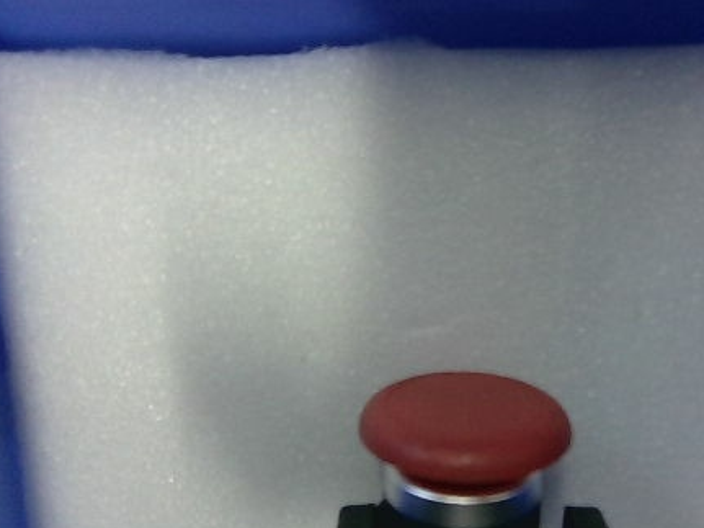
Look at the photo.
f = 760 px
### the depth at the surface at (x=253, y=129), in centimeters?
Approximately 17.6cm

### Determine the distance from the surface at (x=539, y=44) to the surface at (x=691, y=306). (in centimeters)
Approximately 7.1cm

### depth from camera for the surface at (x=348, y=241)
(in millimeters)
Approximately 179mm

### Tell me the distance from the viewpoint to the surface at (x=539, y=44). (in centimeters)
Approximately 16.7cm

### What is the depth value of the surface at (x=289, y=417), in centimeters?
Approximately 18.9cm

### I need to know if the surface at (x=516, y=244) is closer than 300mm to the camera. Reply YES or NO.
YES

